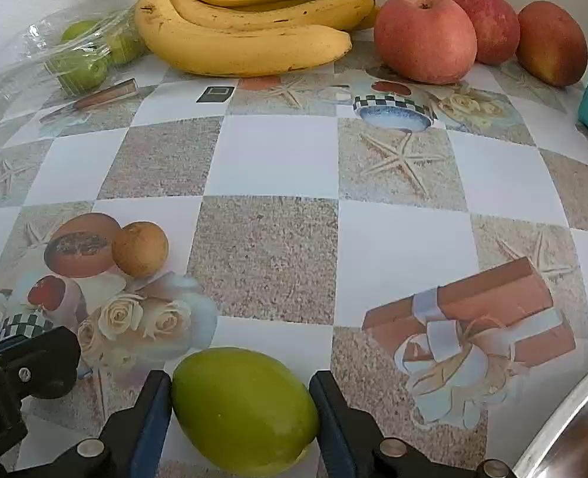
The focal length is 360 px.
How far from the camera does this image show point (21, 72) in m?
0.230

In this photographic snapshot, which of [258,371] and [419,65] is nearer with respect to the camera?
[258,371]

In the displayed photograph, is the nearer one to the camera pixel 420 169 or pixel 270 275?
pixel 270 275

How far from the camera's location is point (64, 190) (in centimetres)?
19.2

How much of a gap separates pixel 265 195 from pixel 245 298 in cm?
5.4

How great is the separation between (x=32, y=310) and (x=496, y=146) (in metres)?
0.279

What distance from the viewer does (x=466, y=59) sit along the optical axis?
0.201 metres

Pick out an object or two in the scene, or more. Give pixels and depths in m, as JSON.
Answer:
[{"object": "green mango", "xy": [245, 410], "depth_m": 0.091}]

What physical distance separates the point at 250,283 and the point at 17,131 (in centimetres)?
27.2

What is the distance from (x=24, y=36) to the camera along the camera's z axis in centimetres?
28.7

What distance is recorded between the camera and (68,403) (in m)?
0.123

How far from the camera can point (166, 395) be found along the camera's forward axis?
0.100m

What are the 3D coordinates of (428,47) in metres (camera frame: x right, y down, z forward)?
(0.089, -0.123, 0.197)

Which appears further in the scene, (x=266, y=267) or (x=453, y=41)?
(x=453, y=41)

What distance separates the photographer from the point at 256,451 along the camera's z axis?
0.291 feet

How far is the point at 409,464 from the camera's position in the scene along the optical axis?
0.068 m

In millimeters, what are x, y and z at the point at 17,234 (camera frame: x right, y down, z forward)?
(-170, -9, 178)

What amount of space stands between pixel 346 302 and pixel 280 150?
0.091m
